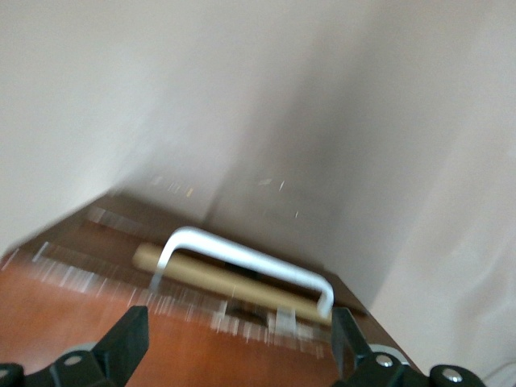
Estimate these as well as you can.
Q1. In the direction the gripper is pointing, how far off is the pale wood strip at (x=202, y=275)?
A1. approx. 9.2 cm

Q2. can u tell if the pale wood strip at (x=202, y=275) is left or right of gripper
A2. left

